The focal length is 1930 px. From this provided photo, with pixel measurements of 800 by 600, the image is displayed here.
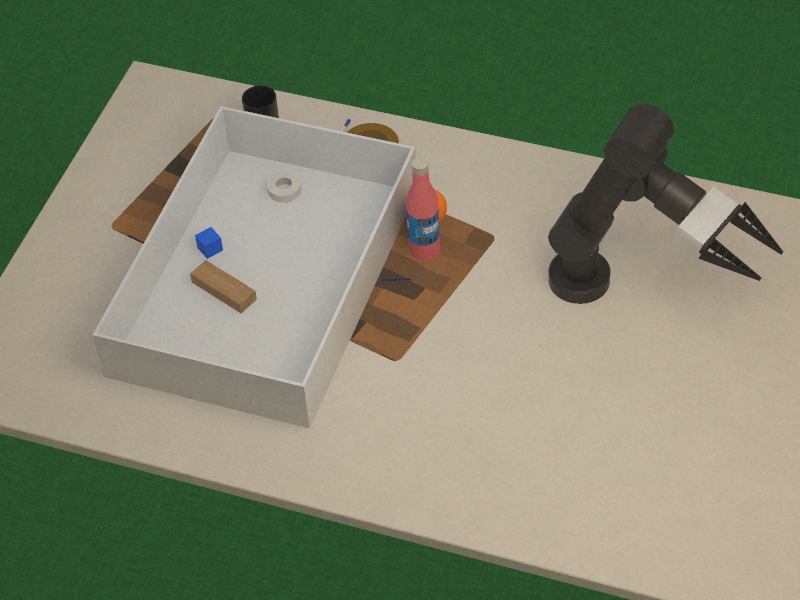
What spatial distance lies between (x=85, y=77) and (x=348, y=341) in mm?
2096

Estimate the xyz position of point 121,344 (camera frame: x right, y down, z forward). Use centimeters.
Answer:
(-49.0, 7.8, 340.3)

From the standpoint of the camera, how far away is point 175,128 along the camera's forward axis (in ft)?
12.83

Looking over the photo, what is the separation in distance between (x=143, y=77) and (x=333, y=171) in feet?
1.64

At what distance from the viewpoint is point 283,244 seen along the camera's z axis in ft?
12.09

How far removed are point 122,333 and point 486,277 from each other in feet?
2.23

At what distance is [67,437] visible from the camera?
3419 mm

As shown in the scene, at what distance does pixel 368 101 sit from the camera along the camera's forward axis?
5.23 meters

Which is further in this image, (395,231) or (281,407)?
(395,231)

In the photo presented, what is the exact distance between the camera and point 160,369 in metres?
3.42

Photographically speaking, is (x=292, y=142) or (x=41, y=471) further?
(x=41, y=471)

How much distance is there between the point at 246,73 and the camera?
532.6 cm

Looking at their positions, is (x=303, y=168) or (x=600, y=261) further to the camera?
(x=303, y=168)

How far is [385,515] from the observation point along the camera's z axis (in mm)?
3282

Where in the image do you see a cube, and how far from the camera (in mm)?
(209, 242), 3650 mm

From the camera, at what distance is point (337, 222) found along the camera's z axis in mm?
3717

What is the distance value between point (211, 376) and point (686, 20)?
2469 mm

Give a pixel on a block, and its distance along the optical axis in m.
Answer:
[223, 286], 3.589 m

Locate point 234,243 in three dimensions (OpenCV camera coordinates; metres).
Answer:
(-0.316, -0.108, 3.694)
